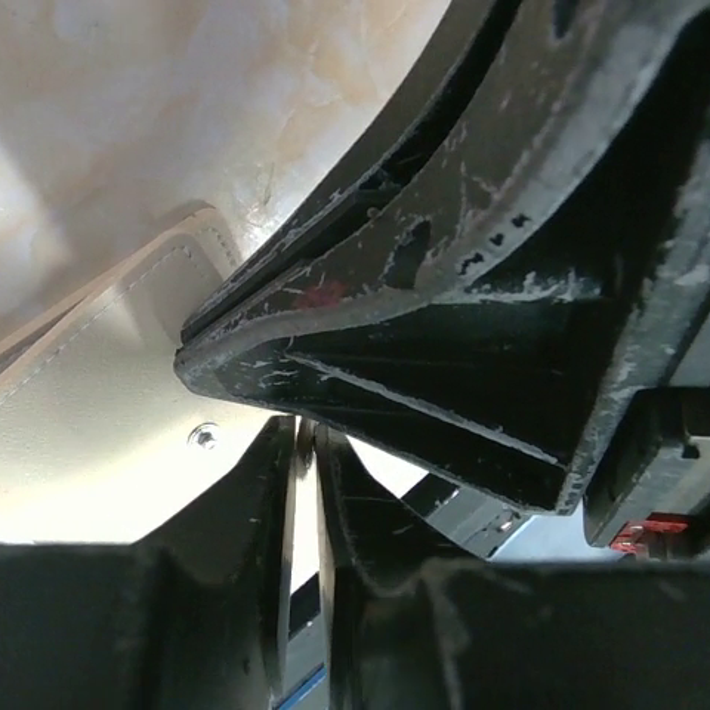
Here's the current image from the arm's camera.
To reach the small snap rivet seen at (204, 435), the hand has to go left.
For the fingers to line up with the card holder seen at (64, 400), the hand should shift 4.9 centimetres to the left.
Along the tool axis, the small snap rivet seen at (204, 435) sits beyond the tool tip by 0.7 centimetres.
